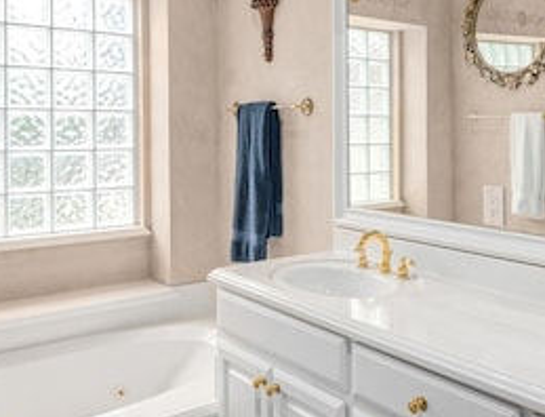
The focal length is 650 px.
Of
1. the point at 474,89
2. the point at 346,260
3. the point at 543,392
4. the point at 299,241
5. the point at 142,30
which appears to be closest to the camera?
the point at 543,392

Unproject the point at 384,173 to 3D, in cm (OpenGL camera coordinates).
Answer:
(42, 13, -234)

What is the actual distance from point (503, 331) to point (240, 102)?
195cm

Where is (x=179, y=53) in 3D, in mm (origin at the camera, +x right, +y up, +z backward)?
(-442, 774, -3224)

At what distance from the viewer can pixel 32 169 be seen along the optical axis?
323cm

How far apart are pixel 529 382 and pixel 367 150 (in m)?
1.33

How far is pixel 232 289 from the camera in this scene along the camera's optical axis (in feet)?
7.12

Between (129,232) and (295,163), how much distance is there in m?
1.06

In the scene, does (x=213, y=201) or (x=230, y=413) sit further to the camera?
(x=213, y=201)

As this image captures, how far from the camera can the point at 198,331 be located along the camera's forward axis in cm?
316

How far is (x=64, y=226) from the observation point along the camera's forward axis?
10.9 feet

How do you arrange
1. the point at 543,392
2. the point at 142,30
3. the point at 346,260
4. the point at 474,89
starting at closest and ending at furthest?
the point at 543,392
the point at 474,89
the point at 346,260
the point at 142,30

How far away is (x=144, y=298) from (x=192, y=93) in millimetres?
1012

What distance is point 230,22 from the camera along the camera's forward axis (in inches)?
126

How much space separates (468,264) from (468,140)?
1.29 ft

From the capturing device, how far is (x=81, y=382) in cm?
298

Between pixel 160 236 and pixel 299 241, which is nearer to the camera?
pixel 299 241

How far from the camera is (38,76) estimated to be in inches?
126

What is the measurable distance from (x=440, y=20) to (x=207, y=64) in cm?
153

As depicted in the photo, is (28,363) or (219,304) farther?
(28,363)

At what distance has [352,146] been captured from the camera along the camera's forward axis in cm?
249

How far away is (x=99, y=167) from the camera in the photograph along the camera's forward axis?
3392 mm

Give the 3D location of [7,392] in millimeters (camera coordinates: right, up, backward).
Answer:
(-1034, -717, -2852)
